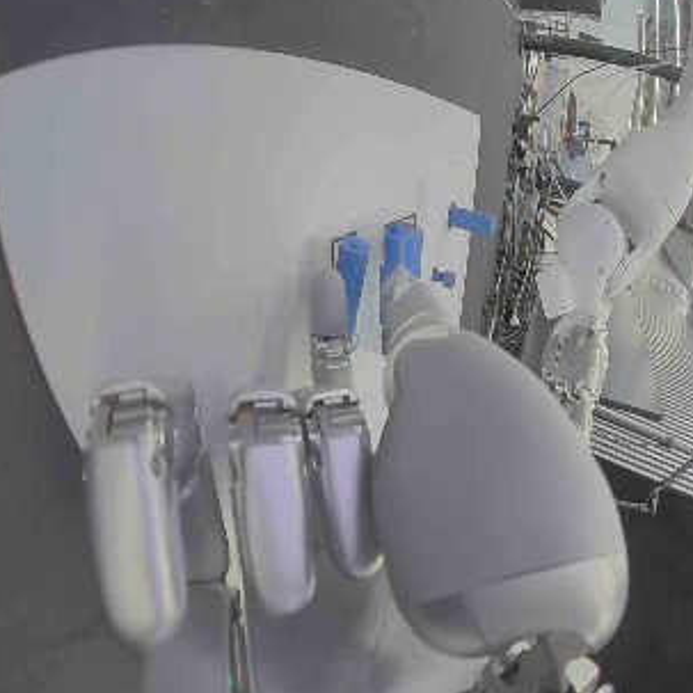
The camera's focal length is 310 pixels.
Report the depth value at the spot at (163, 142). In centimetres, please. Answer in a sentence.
From where the picture was taken, the spot at (163, 142) is about 8.2 centimetres away.
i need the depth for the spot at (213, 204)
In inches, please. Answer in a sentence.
The spot at (213, 204) has a depth from the camera of 4.0 inches.
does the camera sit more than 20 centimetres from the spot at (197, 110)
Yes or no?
No
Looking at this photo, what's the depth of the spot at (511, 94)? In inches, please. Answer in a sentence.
The spot at (511, 94) lies at roughly 15.7 inches from the camera.
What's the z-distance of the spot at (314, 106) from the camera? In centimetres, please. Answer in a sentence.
From where the picture was taken, the spot at (314, 106) is about 12.4 centimetres away.
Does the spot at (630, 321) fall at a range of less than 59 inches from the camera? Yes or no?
Yes
